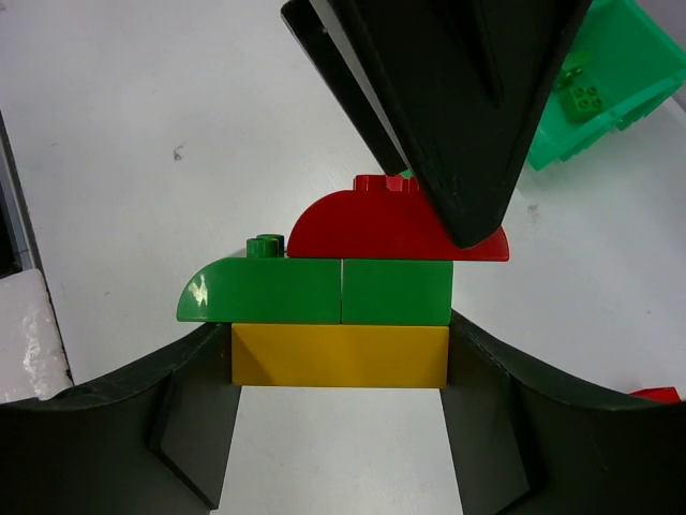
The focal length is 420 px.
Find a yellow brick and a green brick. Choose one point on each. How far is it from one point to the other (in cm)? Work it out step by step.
Yellow brick: at (274, 354), depth ~ 12.2 cm
Green brick: at (387, 292), depth ~ 12.0 cm
Gap in the image plane ~ 3.7 cm
Depth gap = 12.2 - 12.0 = 0.2 cm
Straight-line distance = sqrt(gap in the image plane**2 + depth gap**2) = sqrt(3.7**2 + 0.2**2) = 3.7 cm
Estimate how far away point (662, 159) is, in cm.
46.3
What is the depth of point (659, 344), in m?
0.381
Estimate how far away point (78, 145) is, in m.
0.403
